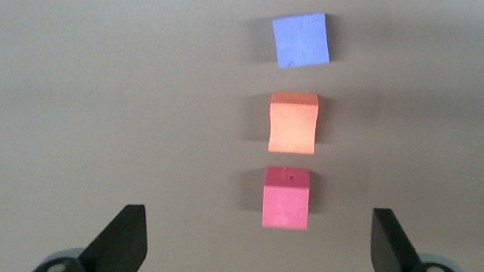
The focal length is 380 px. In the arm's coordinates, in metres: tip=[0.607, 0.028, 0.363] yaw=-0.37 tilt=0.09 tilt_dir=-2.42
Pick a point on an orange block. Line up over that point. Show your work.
Orange block: at (292, 110)
Going straight down, the gripper lands at: (287, 84)
Error right in the picture ~ 0.007 m
Error up in the picture ~ -0.022 m
Picture right, in the arm's axes = (cos(yaw), sin(yaw)) = (cos(-0.37), sin(-0.37)) = (0.932, -0.362)
Picture up, in the arm's axes = (-sin(yaw), cos(yaw)) = (0.362, 0.932)
Move = error right * picture right + error up * picture up = 0.007 * (0.932, -0.362) + (-0.022) * (0.362, 0.932) = (-0.001, -0.023) m
Target = tip + move = (0.607, 0.028) + (-0.001, -0.023) = (0.606, 0.005) m
Length of the move = sqrt((-0.001)**2 + (-0.023)**2) = 0.023 m
Lined up to begin with (within 0.02 m)? 0.023 >= 0.02, so no
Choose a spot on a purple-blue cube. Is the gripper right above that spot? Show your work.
Purple-blue cube: at (298, 34)
Going straight down, the gripper lands at: (287, 84)
Error right in the picture ~ 0.016 m
Error up in the picture ~ 0.070 m
Picture right, in the arm's axes = (cos(yaw), sin(yaw)) = (cos(-0.37), sin(-0.37)) = (0.932, -0.362)
Picture up, in the arm's axes = (-sin(yaw), cos(yaw)) = (0.362, 0.932)
Move = error right * picture right + error up * picture up = 0.016 * (0.932, -0.362) + 0.070 * (0.362, 0.932) = (0.040, 0.059) m
Target = tip + move = (0.607, 0.028) + (0.040, 0.059) = (0.647, 0.087) m
Length of the move = sqrt(0.040**2 + 0.059**2) = 0.071 m
Lined up (within 0.02 m)? 0.071 >= 0.02, so no
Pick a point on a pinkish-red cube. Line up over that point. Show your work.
Pinkish-red cube: at (285, 190)
Going straight down, the gripper lands at: (287, 84)
Error right in the picture ~ -0.003 m
Error up in the picture ~ -0.130 m
Picture right, in the arm's axes = (cos(yaw), sin(yaw)) = (cos(-0.37), sin(-0.37)) = (0.932, -0.362)
Picture up, in the arm's axes = (-sin(yaw), cos(yaw)) = (0.362, 0.932)
Move = error right * picture right + error up * picture up = -0.003 * (0.932, -0.362) + (-0.130) * (0.362, 0.932) = (-0.050, -0.120) m
Target = tip + move = (0.607, 0.028) + (-0.050, -0.120) = (0.557, -0.092) m
Length of the move = sqrt((-0.050)**2 + (-0.120)**2) = 0.130 m
Lined up to begin with (within 0.02 m)? 0.130 >= 0.02, so no
